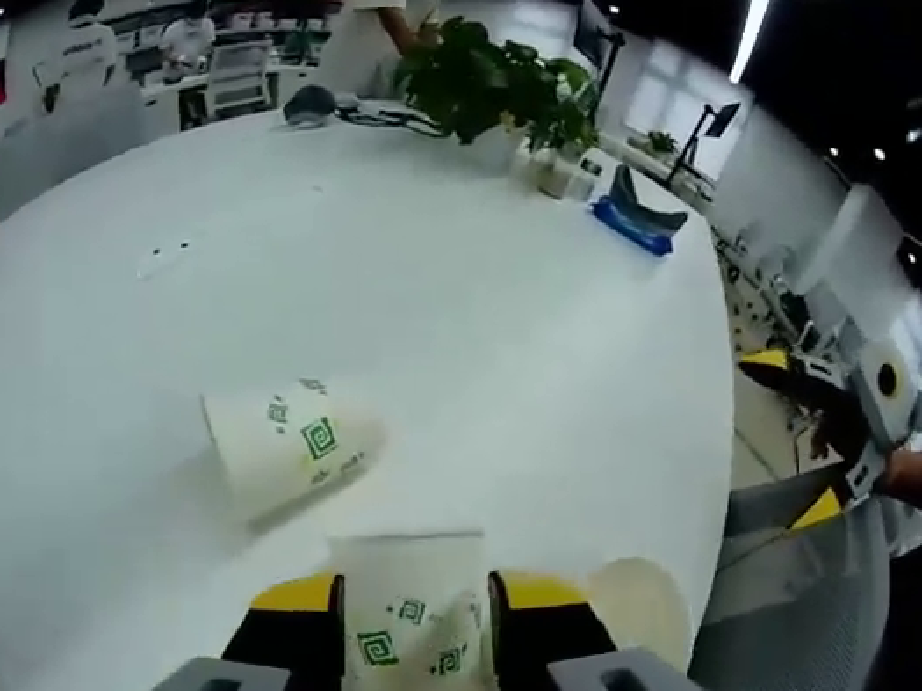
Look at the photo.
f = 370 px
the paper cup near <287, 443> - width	0.052 meters.
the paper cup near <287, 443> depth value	0.160 meters.
